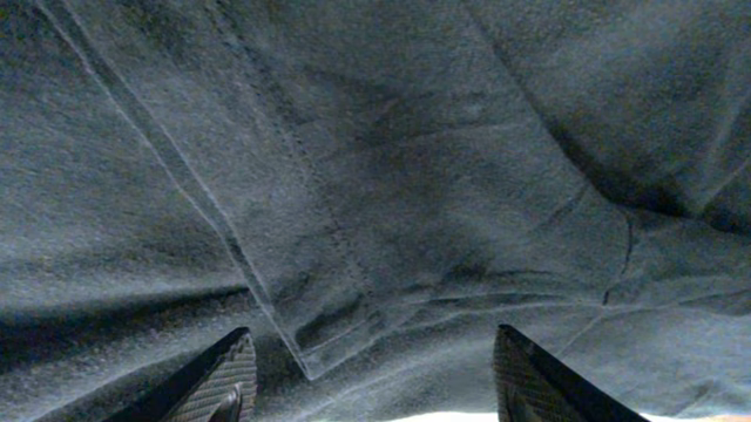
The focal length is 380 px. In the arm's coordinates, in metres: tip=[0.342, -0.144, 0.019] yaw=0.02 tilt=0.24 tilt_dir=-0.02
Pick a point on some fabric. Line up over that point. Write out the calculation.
Fabric: pixel (371, 177)
Going straight down, the gripper lands at: (350, 270)
Offset right in the picture ≈ 0.007 m
Offset up in the picture ≈ 0.033 m
Picture right, in the arm's axes = (cos(yaw), sin(yaw)) = (cos(0.02), sin(0.02)) = (1.000, 0.020)
Picture up, in the arm's axes = (-sin(yaw), cos(yaw)) = (-0.020, 1.000)
Move = offset right × picture right + offset up × picture up = 0.007 × (1.000, 0.020) + 0.033 × (-0.020, 1.000) = (0.006, 0.033) m
New position = tip + move = (0.342, -0.144) + (0.006, 0.033) = (0.348, -0.111) m
Distance to move = √(0.006² + 0.033²) = 0.034 m
Lined up already (within 0.02 m)? 0.034 ≥ 0.02, so no
